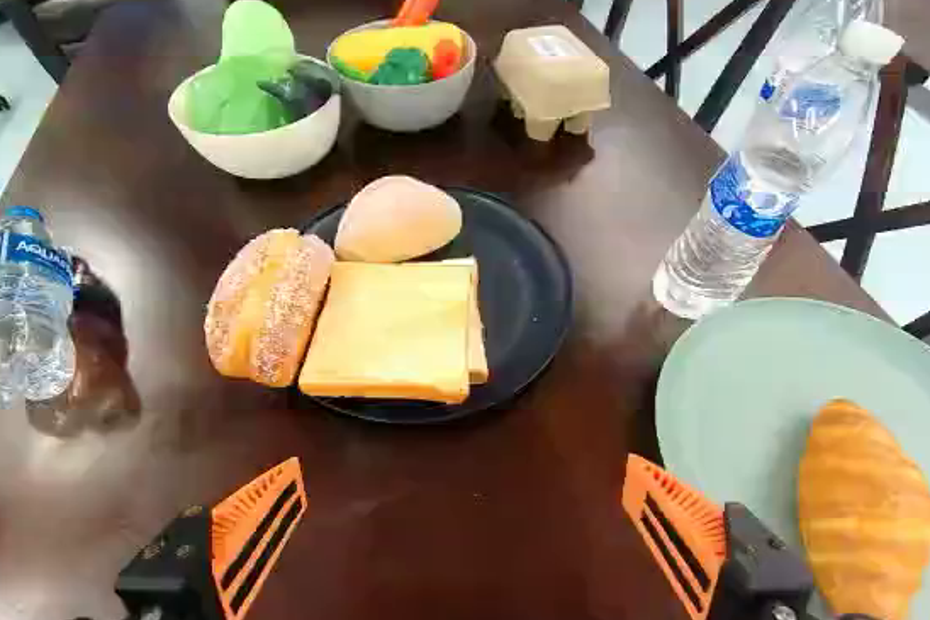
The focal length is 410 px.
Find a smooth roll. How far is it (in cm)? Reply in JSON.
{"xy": [397, 218], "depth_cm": 32.5}
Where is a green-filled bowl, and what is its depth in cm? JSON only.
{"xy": [257, 146], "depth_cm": 37.1}
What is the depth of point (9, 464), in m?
0.27
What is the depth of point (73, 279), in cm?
33.2
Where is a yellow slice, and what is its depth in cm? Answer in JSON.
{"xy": [391, 323], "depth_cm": 28.2}
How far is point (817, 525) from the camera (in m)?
0.23
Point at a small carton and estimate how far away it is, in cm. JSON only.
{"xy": [552, 75], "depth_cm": 41.4}
